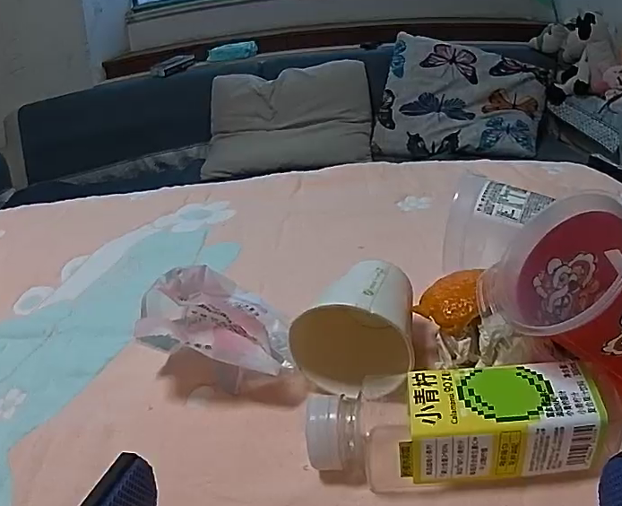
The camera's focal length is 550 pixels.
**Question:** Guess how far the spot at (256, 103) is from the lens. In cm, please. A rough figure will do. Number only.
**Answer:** 197

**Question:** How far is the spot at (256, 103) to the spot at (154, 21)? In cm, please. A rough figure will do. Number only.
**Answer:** 110

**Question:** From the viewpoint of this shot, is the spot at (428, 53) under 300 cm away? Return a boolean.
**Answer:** true

